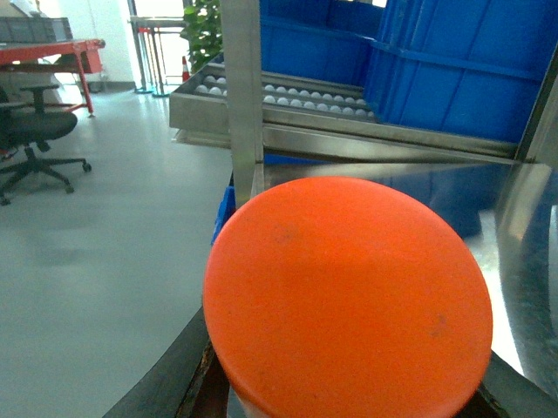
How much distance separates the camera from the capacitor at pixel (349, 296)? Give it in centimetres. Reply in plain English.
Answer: About 6.2 cm.
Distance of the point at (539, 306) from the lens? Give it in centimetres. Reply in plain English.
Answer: The camera is 38.3 cm from the point at (539, 306).
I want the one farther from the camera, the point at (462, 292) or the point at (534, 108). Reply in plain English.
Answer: Looks like the point at (534, 108).
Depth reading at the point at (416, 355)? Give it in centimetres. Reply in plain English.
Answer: Looks like 6.0 cm.
